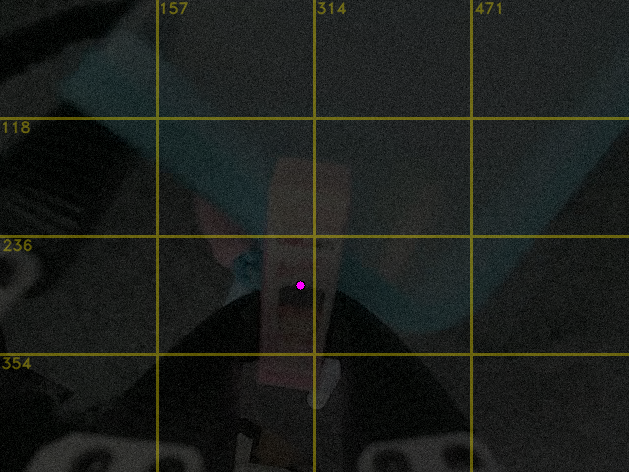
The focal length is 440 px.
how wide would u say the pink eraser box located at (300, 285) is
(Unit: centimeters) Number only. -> 1.8
